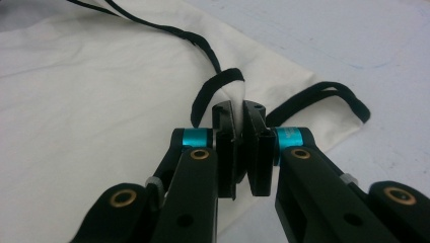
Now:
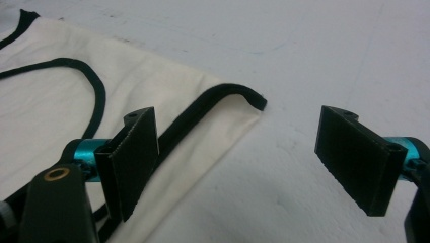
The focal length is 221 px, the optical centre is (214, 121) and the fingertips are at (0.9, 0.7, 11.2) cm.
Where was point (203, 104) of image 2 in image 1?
[309, 97]
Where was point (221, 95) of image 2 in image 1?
[326, 94]
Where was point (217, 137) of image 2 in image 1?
[317, 135]
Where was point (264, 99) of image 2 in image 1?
[368, 111]
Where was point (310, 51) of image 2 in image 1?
[415, 77]
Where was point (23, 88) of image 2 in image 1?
[134, 47]
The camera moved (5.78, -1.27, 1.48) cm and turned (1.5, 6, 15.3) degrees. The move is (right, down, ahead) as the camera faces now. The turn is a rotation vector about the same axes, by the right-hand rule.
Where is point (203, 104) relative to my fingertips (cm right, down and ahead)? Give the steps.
Match in image 1: (309, 97)
Lens distortion: small
Corrected for the turn = (309, 97) rotated by (-1.5, -6, -15.3) degrees = (274, 83)
Shift in x = 274 - 203 = 71 px
Pixels from centre = 274 - 214 = 60 px
Depth = (focal length * move right - pixels from centre * move ahead) / shift = (221 * 5.78 - 60 * 1.48) / 71 = (1277.38 - 88.8) / 71 = 1188.58 / 71 = 16.7 cm
Right of the camera = (x - centre x) * depth / focal length = (203 - 214) * 16.7 / 221 = -0.8 cm
Down from the camera = (y - centre y) * depth / focal length = (104 - 121) * 16.7 / 221 = -1.3 cm
Offset = (right, down, depth) - fingertips = (-0.8, -1.3, 16.7) - (0.9, 0.7, 11.2) = (-1.7, -2.0, 5.5) cm
Between the fingers? no
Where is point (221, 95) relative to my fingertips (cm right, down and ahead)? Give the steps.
Match in image 1: (326, 94)
Lens distortion: small
Corrected for the turn = (326, 94) rotated by (-1.5, -6, -15.3) degrees = (289, 77)
Shift in x = 289 - 221 = 68 px
Pixels from centre = 289 - 214 = 75 px
Depth = (focal length * move right - pixels from centre * move ahead) / shift = (221 * 5.78 - 75 * 1.48) / 68 = (1277.38 - 111) / 68 = 1166.38 / 68 = 17.2 cm
Right of the camera = (x - centre x) * depth / focal length = (221 - 214) * 17.2 / 221 = 0.5 cm
Down from the camera = (y - centre y) * depth / focal length = (95 - 121) * 17.2 / 221 = -2.0 cm
Offset = (right, down, depth) - fingertips = (0.5, -2.0, 17.2) - (0.9, 0.7, 11.2) = (-0.4, -2.7, 6.0) cm
Between the fingers? no
